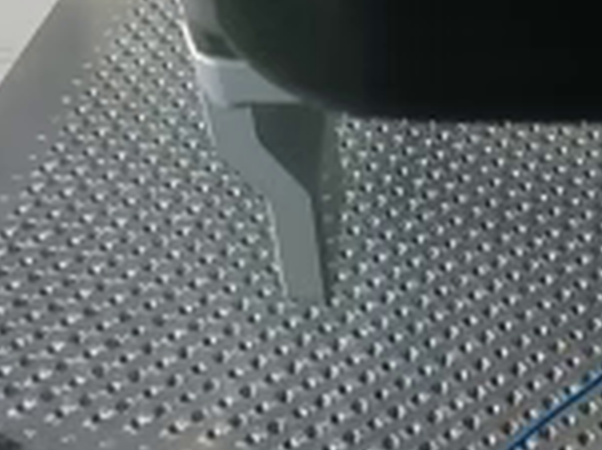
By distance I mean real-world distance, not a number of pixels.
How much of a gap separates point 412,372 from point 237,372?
0.310ft

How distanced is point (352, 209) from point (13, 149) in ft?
0.734

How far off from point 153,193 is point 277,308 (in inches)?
5.01

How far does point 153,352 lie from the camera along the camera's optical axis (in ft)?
2.214

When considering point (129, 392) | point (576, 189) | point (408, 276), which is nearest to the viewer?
point (129, 392)

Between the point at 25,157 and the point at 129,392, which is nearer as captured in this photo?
the point at 129,392

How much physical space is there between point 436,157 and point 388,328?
0.152 m

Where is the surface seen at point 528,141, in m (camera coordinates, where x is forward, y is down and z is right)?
(0.791, -0.056, 0.150)

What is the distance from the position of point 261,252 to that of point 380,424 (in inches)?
5.71

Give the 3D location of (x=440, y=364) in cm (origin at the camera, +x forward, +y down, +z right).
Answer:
(65.7, 7.6, 7.6)

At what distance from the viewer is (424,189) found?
76.2 cm

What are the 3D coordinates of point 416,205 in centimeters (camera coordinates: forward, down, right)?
(75.0, -1.2, 7.2)

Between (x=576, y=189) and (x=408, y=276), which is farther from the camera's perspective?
(x=576, y=189)

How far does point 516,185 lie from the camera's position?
0.761 m

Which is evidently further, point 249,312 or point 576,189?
point 576,189

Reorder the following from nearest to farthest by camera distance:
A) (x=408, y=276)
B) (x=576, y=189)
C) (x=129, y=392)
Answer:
(x=129, y=392), (x=408, y=276), (x=576, y=189)

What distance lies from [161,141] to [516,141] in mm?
232

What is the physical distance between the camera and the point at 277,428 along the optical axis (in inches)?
24.93

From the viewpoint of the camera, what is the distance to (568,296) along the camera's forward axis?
688mm

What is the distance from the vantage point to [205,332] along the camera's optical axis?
2.243ft

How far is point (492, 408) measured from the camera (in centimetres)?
63.4

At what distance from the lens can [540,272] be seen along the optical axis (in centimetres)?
70.3

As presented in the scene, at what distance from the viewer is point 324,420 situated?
2.082 ft
